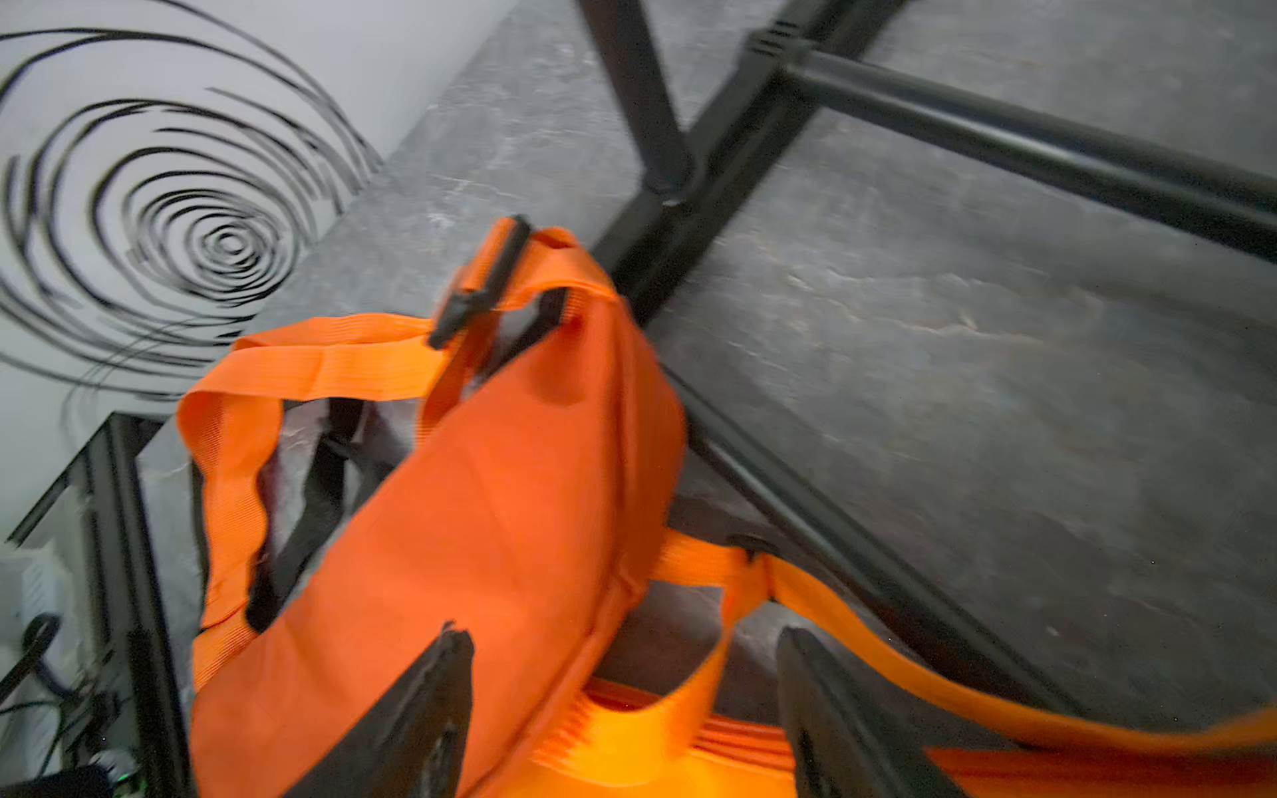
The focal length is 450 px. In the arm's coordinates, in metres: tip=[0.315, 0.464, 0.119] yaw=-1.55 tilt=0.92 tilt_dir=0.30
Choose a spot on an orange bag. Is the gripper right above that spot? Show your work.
Orange bag: pixel (483, 527)
Where the gripper would land: (709, 629)
Error right in the picture ≈ -0.059 m
Error up in the picture ≈ 0.030 m
Picture right, in the arm's axes = (cos(yaw), sin(yaw)) = (cos(-1.55), sin(-1.55)) = (0.021, -1.000)
Picture up, in the arm's axes = (-sin(yaw), cos(yaw)) = (1.000, 0.021)
Move = error right * picture right + error up * picture up = -0.059 * (0.021, -1.000) + 0.030 * (1.000, 0.021) = (0.029, 0.060) m
Target = tip + move = (0.315, 0.464) + (0.029, 0.060) = (0.344, 0.524) m
Length of the move = sqrt(0.029^2 + 0.060^2) = 0.067 m
Lined up (within 0.02 m)? 0.067 >= 0.02, so no
